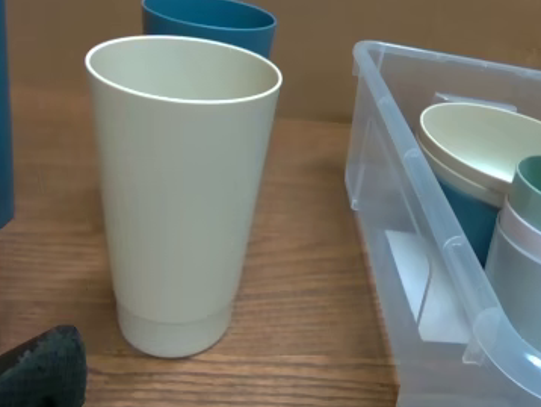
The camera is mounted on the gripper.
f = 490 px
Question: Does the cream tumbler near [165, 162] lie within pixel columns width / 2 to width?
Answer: no

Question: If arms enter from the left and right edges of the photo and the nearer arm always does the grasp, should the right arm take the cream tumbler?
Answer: no

